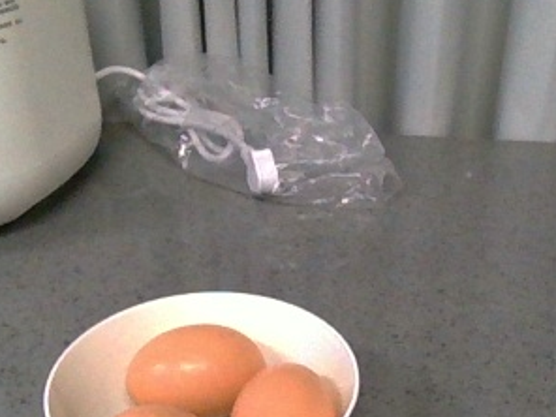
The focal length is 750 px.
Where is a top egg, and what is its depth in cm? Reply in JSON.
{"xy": [196, 367], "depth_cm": 30.5}
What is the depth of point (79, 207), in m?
0.530
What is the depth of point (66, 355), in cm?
29.2
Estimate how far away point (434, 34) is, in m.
0.643
